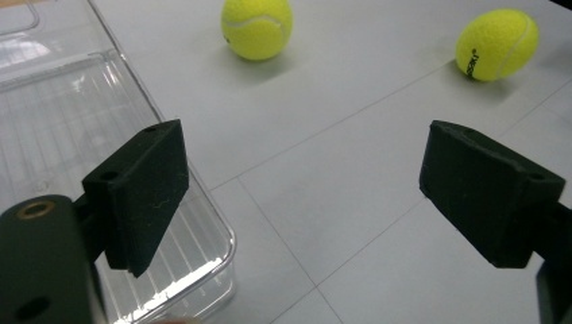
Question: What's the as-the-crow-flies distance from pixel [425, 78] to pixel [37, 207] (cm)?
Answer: Pixel [425, 78] and pixel [37, 207] are 32.6 cm apart.

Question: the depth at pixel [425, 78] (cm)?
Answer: The distance between the camera and pixel [425, 78] comes out to 30.3 cm.

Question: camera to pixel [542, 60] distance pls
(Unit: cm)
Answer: Along the camera's viewing axis, pixel [542, 60] is 35.1 cm out.

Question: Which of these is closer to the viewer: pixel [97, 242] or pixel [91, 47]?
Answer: Between pixel [97, 242] and pixel [91, 47], the one more in the foreground is pixel [97, 242].

